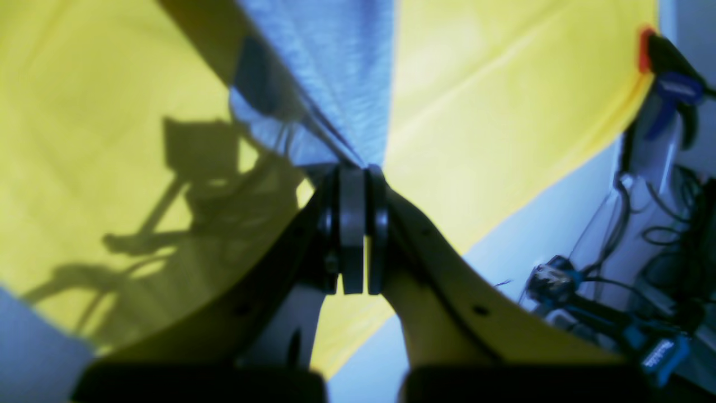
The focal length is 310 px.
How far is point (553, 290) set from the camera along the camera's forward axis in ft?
1.636

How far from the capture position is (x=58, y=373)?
21.8 cm

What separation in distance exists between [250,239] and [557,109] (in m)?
0.369

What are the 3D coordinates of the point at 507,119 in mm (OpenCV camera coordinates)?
(157, -88, 327)

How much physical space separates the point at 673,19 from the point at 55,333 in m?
0.742

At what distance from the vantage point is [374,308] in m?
0.364

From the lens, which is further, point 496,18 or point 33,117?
point 496,18

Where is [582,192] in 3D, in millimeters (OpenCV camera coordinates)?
(354, -15, 485)

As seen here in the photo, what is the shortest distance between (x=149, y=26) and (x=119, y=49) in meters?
0.020

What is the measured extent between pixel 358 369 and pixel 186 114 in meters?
0.371

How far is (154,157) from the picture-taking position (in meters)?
0.190

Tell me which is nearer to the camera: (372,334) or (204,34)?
(204,34)

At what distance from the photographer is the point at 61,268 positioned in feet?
0.626

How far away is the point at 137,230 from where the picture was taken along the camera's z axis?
8.01 inches

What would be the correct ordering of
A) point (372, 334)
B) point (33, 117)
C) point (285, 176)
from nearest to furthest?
point (33, 117), point (285, 176), point (372, 334)

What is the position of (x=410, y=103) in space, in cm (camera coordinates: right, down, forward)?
(4.3, -8.3, 25.9)

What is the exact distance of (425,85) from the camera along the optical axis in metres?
0.259

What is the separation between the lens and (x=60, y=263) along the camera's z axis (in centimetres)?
18.9

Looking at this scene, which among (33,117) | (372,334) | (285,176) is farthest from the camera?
(372,334)

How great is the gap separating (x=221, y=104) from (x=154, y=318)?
17.3cm

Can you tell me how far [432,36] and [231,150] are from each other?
0.580 feet

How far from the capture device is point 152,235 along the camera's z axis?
20.9 cm

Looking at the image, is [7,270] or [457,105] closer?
[7,270]
